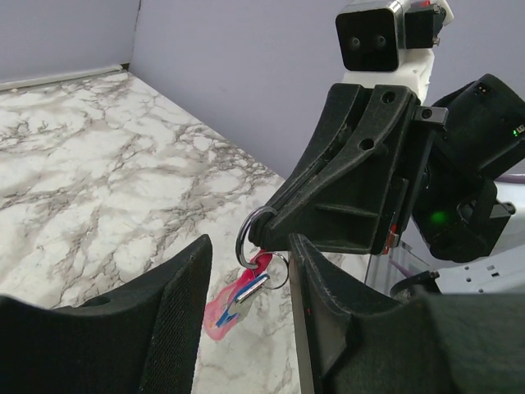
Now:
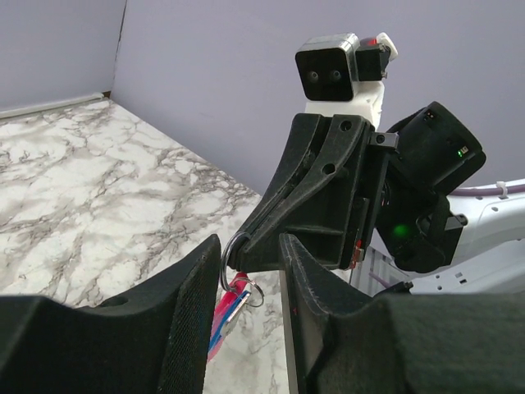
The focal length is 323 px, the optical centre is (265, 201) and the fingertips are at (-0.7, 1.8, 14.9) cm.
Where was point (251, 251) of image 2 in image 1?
[277, 228]
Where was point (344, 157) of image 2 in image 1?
[385, 132]
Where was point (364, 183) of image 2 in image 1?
[404, 163]
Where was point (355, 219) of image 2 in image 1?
[392, 201]
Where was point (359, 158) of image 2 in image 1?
[401, 134]
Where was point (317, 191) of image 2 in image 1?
[353, 168]
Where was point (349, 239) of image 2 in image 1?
[384, 222]
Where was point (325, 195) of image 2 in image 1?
[360, 173]
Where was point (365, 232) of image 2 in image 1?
[402, 216]
